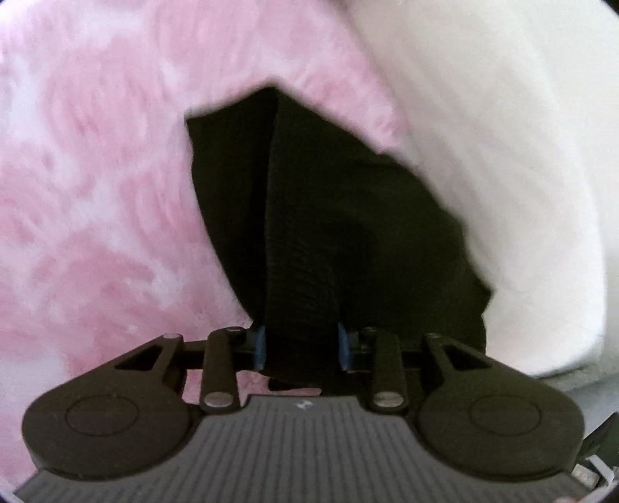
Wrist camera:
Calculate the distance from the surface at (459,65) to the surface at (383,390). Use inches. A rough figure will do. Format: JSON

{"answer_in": 16}

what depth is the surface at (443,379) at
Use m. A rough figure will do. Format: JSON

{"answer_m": 0.07}

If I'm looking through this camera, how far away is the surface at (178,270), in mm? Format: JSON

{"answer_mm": 188}

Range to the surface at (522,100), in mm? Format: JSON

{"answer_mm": 265}

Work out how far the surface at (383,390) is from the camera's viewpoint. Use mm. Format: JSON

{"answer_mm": 65}

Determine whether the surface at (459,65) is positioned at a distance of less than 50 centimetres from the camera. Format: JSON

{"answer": true}

